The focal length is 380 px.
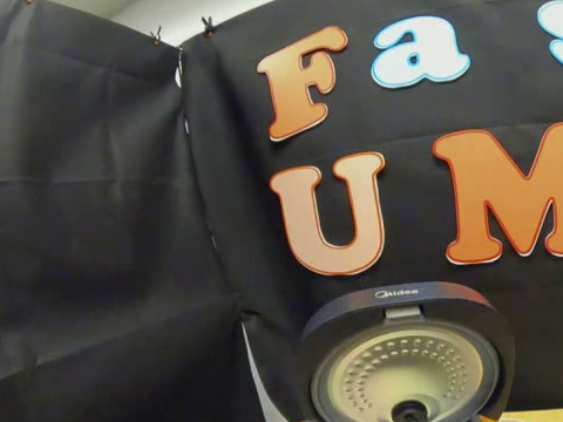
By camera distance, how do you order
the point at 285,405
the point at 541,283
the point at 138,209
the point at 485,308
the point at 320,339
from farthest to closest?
the point at 285,405
the point at 138,209
the point at 541,283
the point at 320,339
the point at 485,308

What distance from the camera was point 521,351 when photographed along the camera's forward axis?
620 millimetres

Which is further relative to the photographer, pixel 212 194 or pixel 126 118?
pixel 212 194

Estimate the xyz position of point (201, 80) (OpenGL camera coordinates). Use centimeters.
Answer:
(-29.8, 51.1, -121.4)

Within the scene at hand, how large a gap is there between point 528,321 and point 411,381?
458 millimetres

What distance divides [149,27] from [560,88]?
1.376m

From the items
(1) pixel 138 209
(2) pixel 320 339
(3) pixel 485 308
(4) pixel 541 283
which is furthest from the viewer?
(1) pixel 138 209

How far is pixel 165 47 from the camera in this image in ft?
4.011

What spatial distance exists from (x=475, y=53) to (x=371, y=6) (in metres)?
0.347

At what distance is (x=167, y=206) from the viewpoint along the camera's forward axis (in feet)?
3.410

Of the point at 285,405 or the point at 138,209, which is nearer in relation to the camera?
the point at 138,209

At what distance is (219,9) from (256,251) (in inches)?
40.33

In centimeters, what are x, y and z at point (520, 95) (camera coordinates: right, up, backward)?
(48.6, 31.1, -66.0)

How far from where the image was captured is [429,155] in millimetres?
780

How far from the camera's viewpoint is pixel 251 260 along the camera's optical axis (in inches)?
43.74

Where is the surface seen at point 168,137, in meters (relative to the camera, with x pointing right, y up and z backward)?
(-0.360, 0.264, -1.124)

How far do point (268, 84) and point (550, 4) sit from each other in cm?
80.8

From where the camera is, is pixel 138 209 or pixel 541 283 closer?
pixel 541 283

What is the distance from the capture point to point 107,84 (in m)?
0.962

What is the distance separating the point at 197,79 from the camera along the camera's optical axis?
1.217 meters

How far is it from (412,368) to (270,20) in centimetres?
117.7

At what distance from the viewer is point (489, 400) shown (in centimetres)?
32.4

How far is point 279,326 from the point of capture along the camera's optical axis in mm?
1091
